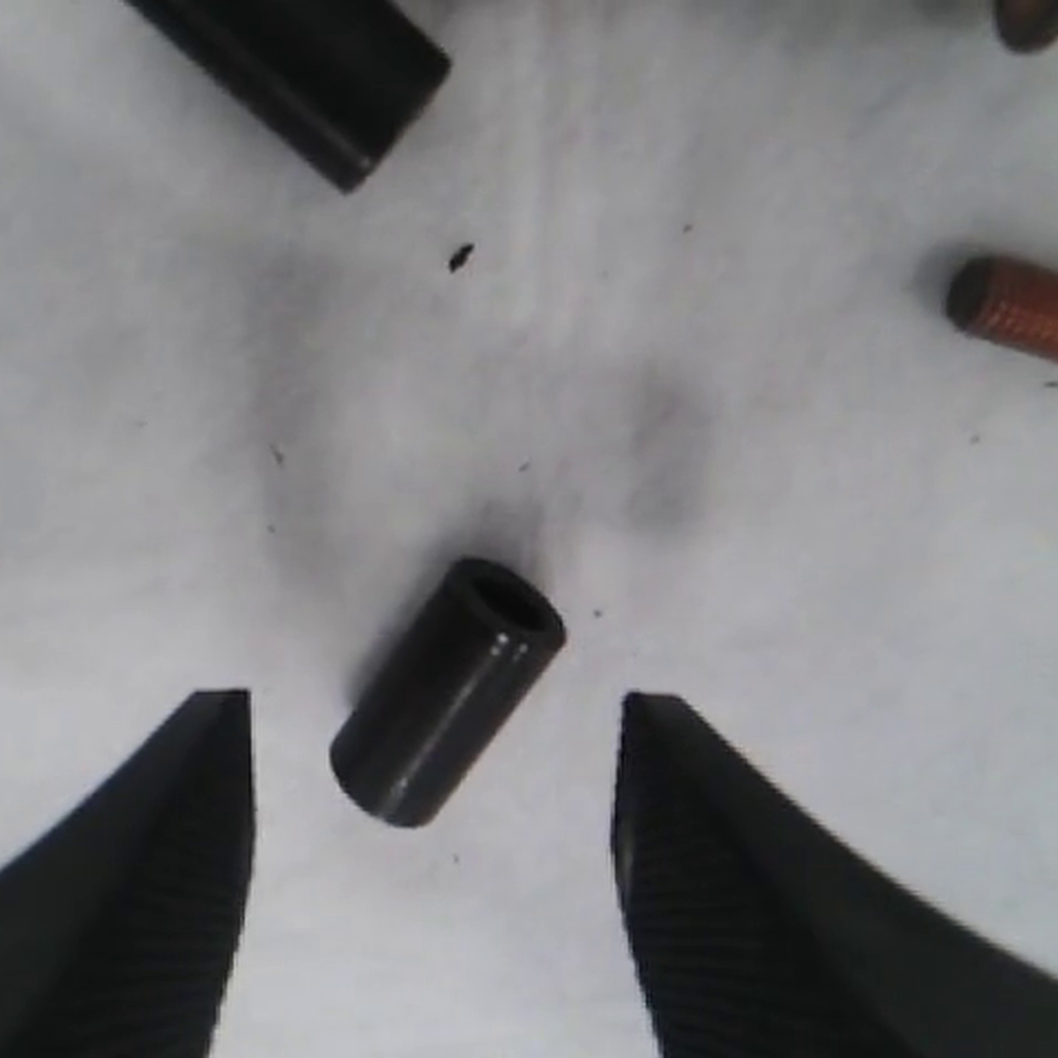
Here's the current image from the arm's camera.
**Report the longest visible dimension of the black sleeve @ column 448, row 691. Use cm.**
close to 3.8 cm

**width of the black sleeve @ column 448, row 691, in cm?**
1.8 cm

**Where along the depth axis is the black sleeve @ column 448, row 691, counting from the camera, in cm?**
The black sleeve @ column 448, row 691 sits about 14.3 cm away.

